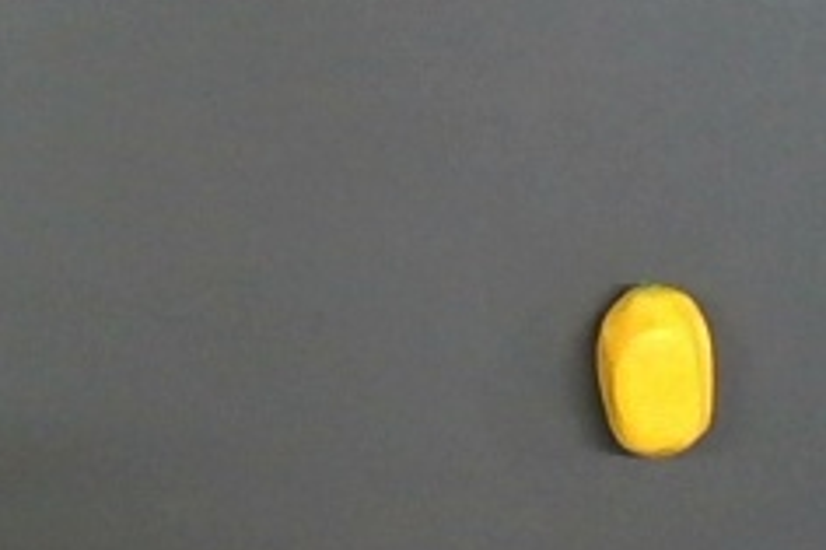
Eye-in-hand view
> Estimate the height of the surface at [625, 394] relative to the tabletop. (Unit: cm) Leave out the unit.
3.9
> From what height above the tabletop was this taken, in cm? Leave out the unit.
62.7
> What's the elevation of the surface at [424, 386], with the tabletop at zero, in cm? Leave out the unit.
0.0
